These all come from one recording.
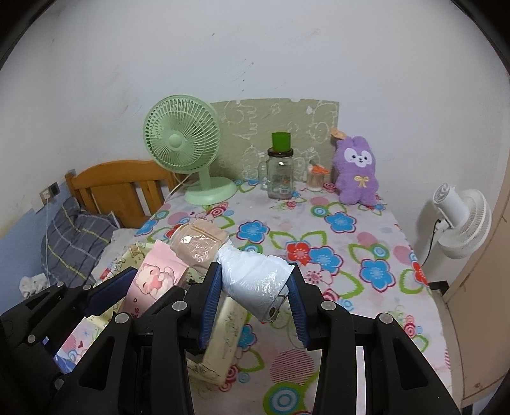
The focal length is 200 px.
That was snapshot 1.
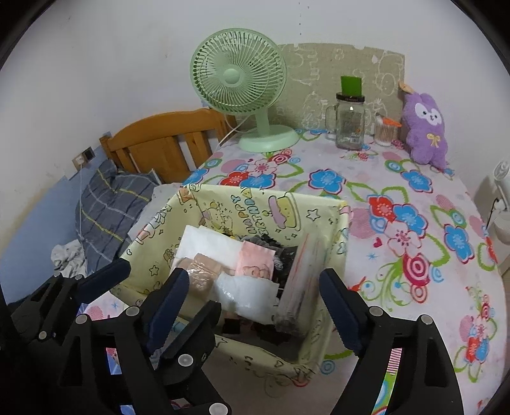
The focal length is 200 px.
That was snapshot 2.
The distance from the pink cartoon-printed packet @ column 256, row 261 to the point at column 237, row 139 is 499 mm.
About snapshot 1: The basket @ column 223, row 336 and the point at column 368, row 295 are 256 mm apart.
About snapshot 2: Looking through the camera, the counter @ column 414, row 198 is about 279 mm away.
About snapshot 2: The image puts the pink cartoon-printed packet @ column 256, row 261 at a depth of 183 mm.
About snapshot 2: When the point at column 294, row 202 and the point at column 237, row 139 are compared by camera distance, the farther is the point at column 237, row 139.
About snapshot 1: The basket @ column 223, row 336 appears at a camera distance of 170 mm.
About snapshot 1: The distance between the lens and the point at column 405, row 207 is 628 mm.
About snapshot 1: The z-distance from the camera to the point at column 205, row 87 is 535 mm.
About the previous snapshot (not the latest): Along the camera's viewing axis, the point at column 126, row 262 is 261 mm out.
